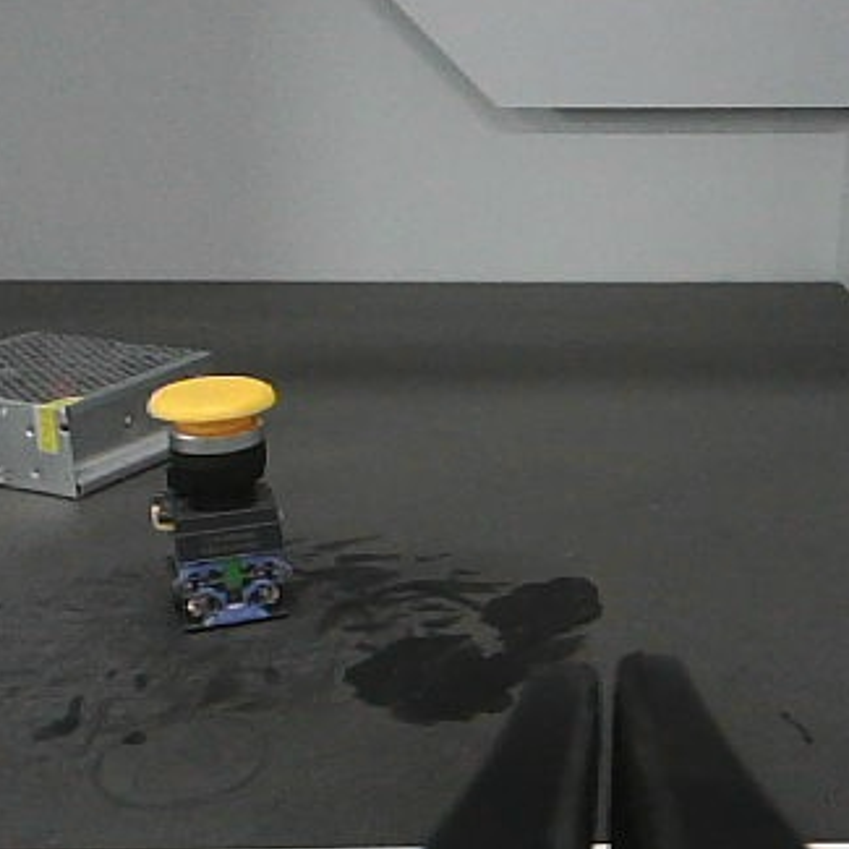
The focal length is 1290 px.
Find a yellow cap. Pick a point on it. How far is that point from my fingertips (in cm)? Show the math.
Where the fingertips would meet: pixel (605, 754), depth ≈ 12.0 cm
Yellow cap: pixel (202, 406), depth ≈ 39.9 cm
Ahead = object depth − fingertip depth = 39.9 − 12.0 = 27.9 cm
Right of the fingertips ≈ -12.4 cm
Down from the fingertips ≈ -3.8 cm
Distance = √(ahead² + right² + down²) = √(27.9² + (-12.4)² + (-3.8)²) = 30.8 cm
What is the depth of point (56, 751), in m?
0.35
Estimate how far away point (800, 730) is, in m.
0.36
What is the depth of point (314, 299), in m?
0.91
